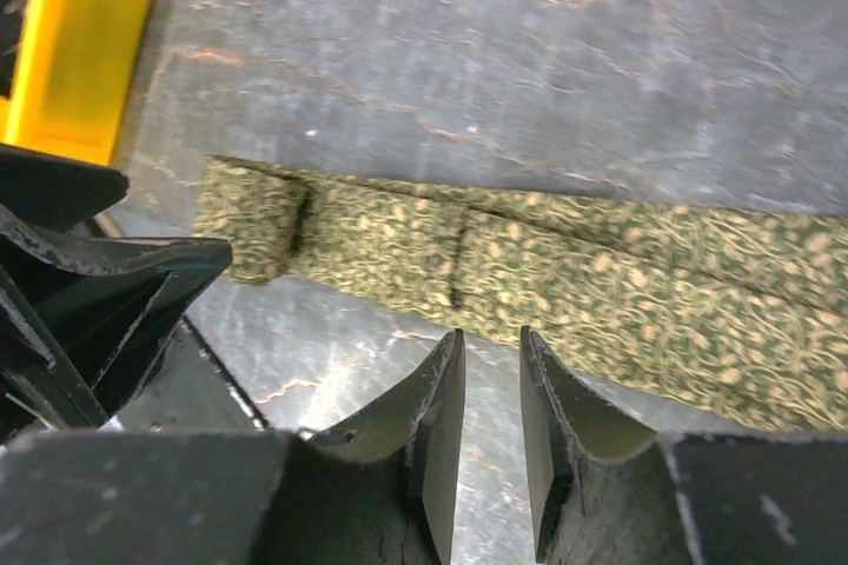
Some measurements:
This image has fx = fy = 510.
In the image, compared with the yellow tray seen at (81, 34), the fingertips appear lower.
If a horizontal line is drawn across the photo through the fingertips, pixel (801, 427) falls below it.
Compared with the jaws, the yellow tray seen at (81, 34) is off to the left.
